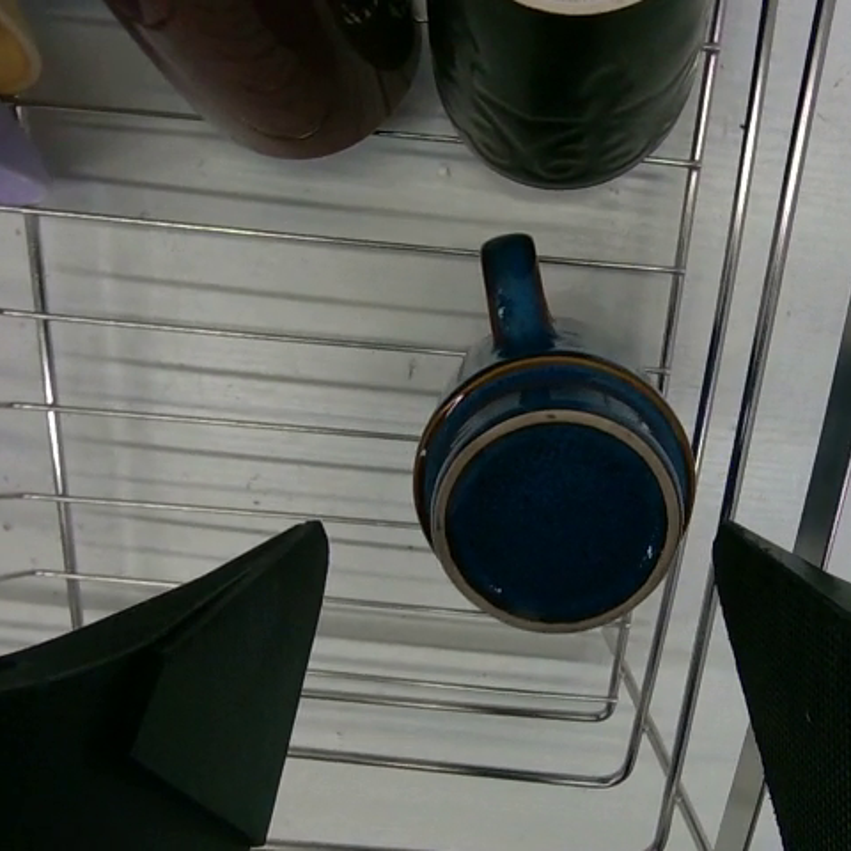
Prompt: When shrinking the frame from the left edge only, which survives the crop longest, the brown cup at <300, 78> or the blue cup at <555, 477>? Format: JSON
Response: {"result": "the blue cup"}

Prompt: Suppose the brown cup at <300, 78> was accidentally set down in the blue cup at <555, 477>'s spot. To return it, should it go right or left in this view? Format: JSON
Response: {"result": "left"}

